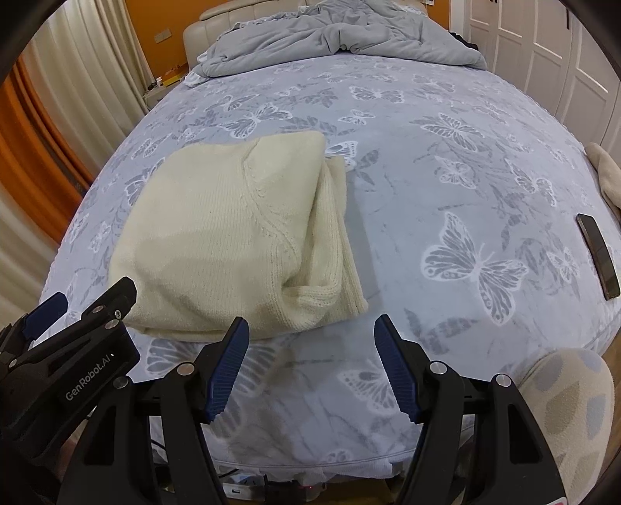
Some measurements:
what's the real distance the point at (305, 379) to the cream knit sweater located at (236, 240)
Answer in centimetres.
12.6 centimetres

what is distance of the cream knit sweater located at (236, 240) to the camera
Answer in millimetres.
Approximately 176 millimetres.

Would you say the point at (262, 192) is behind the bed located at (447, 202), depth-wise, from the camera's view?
No

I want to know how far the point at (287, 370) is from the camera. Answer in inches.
7.4 inches from the camera.

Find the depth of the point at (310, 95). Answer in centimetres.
It's 47.6 centimetres away.

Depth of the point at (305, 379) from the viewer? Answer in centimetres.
Its depth is about 18.4 centimetres.

